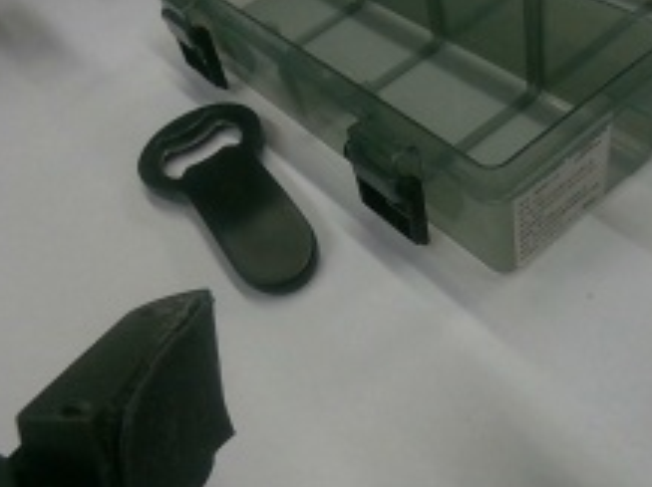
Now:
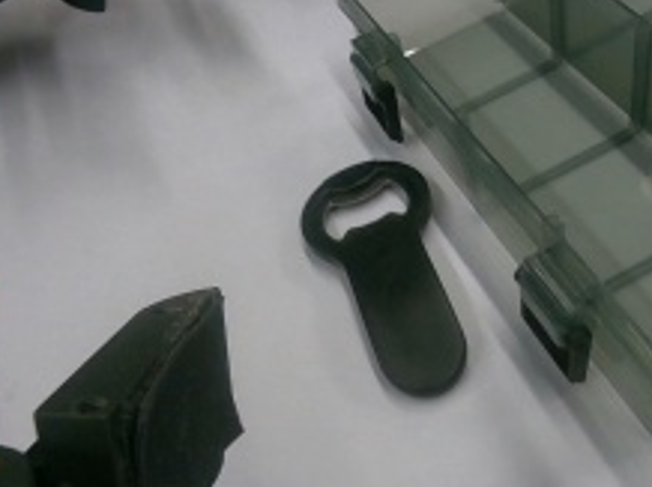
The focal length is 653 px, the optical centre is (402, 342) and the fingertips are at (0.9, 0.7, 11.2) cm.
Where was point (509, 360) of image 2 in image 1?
[359, 243]
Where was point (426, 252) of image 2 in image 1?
[266, 171]
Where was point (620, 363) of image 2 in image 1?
[461, 215]
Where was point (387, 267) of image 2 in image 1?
[229, 187]
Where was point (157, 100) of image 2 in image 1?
out of view
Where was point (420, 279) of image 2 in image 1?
[263, 191]
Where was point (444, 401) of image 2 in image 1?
[304, 290]
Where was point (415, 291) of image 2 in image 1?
[261, 203]
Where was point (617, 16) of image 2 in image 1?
out of view
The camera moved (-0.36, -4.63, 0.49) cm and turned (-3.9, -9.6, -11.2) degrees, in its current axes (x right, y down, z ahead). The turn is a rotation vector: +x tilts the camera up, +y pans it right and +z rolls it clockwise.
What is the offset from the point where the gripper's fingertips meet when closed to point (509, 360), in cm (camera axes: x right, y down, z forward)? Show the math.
Same point in image 1: (359, 243)
Lens distortion: small
Without the rotation = (359, 243) rotated by (3.9, 9.6, 11.2) degrees = (493, 201)
Shift in y = 201 − 360 = -159 px
Pixels from centre = 201 − 342 = -141 px
Depth = (focal length × move down − pixels from centre × move ahead) / shift = (653 × (-4.63) − (-141) × 0.49) / (-159) = (-3023.39 − (-69.09)) / (-159) = -2954.3 / (-159) = 18.6 cm
Right of the camera = (x − centre x) × depth / focal length = (509 − 402) × 18.6 / 653 = 3.0 cm
Down from the camera = (y − centre y) × depth / focal length = (360 − 342) × 18.6 / 653 = 0.5 cm
From the fingertips = (right, down, depth) − fingertips = (3.0, 0.5, 18.6) − (0.9, 0.7, 11.2) = (2.1, -0.2, 7.4) cm
Would the fingertips close on that exact spot? no
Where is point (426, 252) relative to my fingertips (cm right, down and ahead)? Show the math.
Same point in image 1: (266, 171)
Lens distortion: small
Without the rotation = (266, 171) rotated by (3.9, 9.6, 11.2) degrees = (415, 113)
Shift in y = 113 − 252 = -139 px
Pixels from centre = 113 − 342 = -229 px
Depth = (focal length × move down − pixels from centre × move ahead) / shift = (653 × (-4.63) − (-229) × 0.49) / (-139) = (-3023.39 − (-112.21)) / (-139) = -2911.18 / (-139) = 20.9 cm
Right of the camera = (x − centre x) × depth / focal length = (426 − 402) × 20.9 / 653 = 0.8 cm
Down from the camera = (y − centre y) × depth / focal length = (252 − 342) × 20.9 / 653 = -2.9 cm
From the fingertips = (right, down, depth) − fingertips = (0.8, -2.9, 20.9) − (0.9, 0.7, 11.2) = (-0.1, -3.6, 9.7) cm
Would the fingertips close on that exact spot? no
